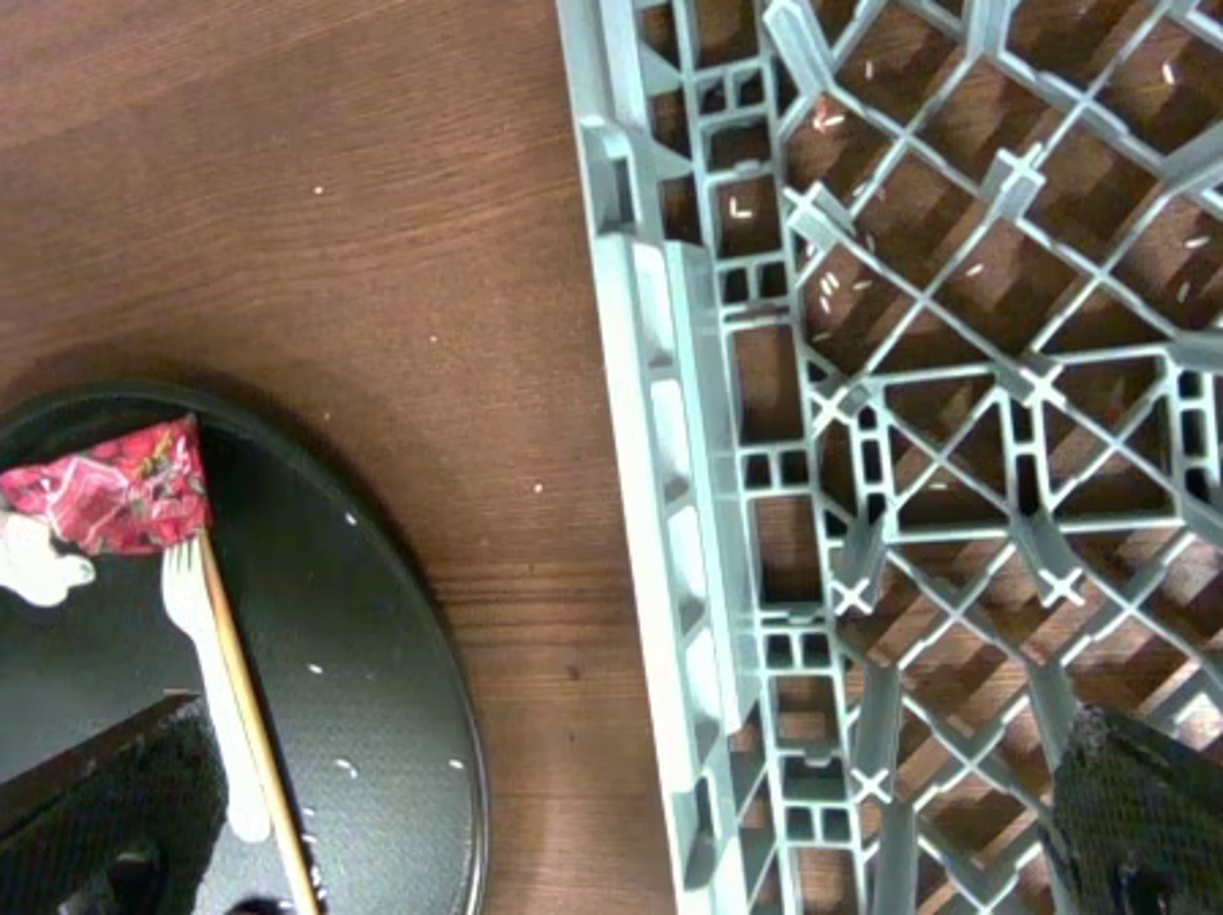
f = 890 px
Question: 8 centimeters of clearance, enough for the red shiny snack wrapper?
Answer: Yes

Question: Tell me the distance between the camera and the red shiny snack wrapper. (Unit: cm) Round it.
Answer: 41 centimeters

